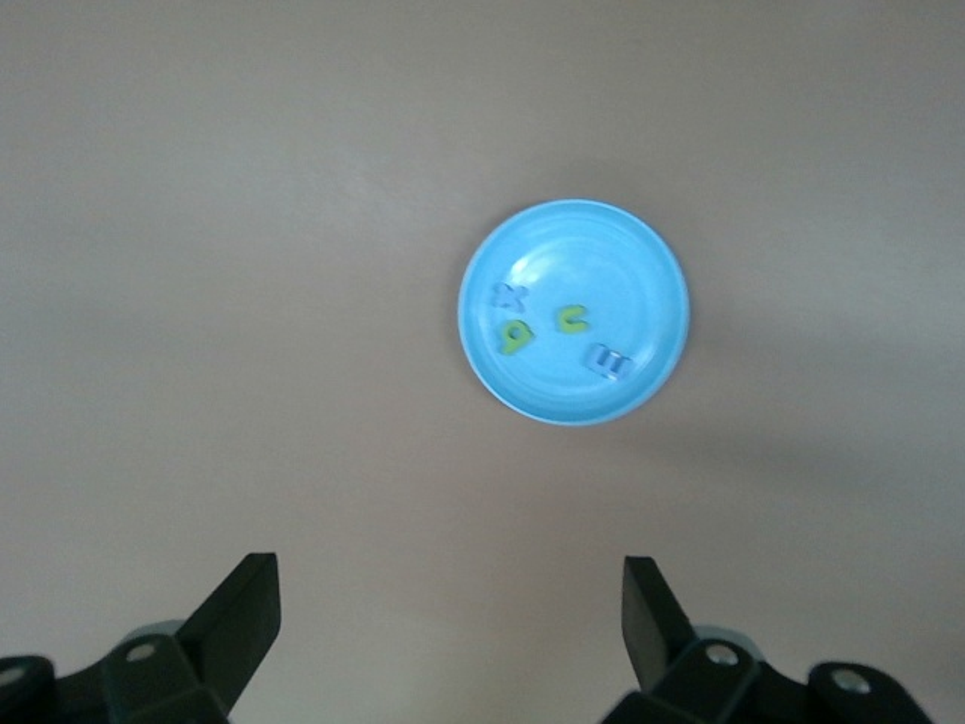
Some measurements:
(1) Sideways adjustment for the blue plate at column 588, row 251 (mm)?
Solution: 101 mm to the right
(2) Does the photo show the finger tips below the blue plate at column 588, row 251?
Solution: yes
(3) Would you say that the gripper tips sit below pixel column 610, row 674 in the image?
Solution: no
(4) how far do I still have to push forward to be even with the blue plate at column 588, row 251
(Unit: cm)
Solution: around 37.7 cm
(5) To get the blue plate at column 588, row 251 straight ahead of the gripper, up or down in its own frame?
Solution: up
